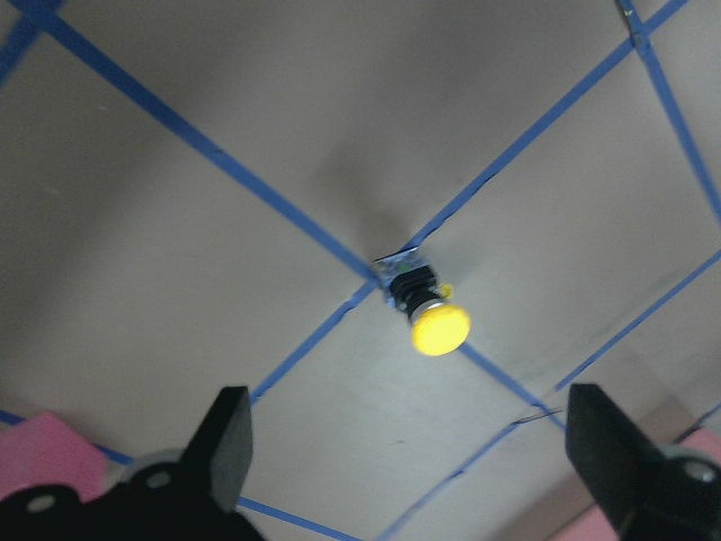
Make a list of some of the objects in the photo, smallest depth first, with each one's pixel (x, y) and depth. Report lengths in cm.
yellow push button: [441, 329], 31.8 cm
pink block: [42, 449], 34.1 cm

